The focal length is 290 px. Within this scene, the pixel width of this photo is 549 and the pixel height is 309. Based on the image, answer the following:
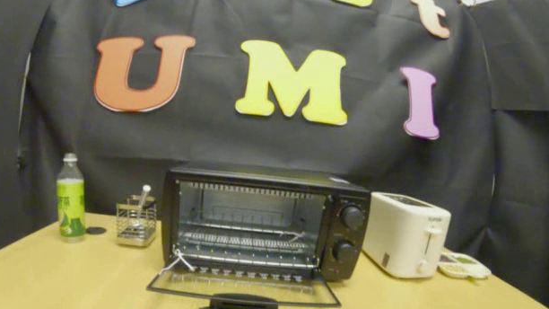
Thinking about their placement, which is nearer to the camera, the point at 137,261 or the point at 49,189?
the point at 137,261

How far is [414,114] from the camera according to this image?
946 mm

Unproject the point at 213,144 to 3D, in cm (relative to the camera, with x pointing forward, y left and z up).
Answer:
(81.9, 17.1, 3.7)

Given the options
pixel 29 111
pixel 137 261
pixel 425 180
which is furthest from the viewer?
pixel 425 180

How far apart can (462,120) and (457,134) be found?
0.271ft

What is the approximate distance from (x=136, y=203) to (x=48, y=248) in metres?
0.225

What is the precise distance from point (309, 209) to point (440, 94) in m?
0.850

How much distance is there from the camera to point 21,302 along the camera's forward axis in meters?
0.224

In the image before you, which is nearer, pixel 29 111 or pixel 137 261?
pixel 137 261

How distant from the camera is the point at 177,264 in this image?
0.430 metres

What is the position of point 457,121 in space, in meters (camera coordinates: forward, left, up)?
(0.999, -0.744, 0.199)

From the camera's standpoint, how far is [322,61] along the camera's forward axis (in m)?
0.935

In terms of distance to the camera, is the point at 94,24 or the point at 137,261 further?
the point at 94,24

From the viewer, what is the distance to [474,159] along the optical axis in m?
0.995

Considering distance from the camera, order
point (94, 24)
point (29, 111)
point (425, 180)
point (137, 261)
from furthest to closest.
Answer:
point (425, 180)
point (94, 24)
point (29, 111)
point (137, 261)

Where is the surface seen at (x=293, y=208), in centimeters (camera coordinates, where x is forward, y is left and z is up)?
(68.8, -4.8, -14.9)

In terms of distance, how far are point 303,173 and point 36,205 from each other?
82.7 centimetres

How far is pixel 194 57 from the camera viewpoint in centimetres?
83.9

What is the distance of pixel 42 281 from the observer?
0.297m

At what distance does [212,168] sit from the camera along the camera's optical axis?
524mm

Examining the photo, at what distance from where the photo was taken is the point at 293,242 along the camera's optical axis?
551 millimetres

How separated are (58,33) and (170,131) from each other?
60.8cm

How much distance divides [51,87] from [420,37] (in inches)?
54.67
